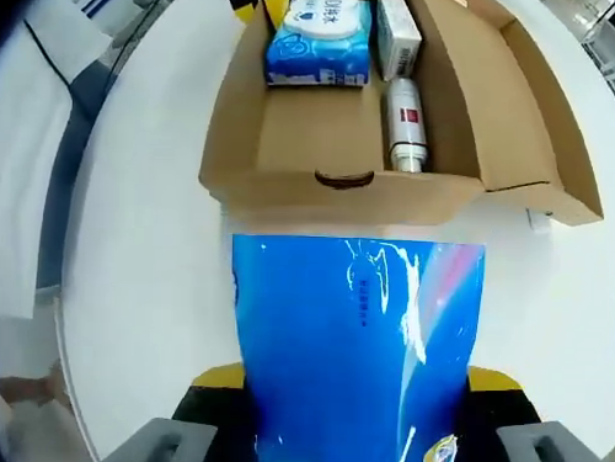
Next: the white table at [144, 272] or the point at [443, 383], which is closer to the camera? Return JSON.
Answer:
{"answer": "point at [443, 383]"}
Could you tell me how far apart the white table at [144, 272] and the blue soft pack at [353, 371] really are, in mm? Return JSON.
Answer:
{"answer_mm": 220}
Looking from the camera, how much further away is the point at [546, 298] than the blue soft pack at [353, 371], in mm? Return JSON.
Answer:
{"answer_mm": 100}
